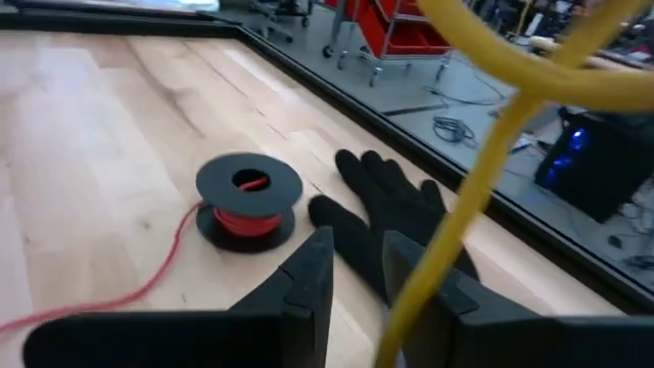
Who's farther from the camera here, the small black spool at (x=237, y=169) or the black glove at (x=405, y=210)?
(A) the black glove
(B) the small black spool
(A) the black glove
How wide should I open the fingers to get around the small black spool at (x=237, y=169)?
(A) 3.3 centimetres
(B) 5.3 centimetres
(B) 5.3 centimetres
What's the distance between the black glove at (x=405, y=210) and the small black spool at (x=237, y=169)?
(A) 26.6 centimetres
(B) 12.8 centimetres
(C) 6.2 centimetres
(B) 12.8 centimetres
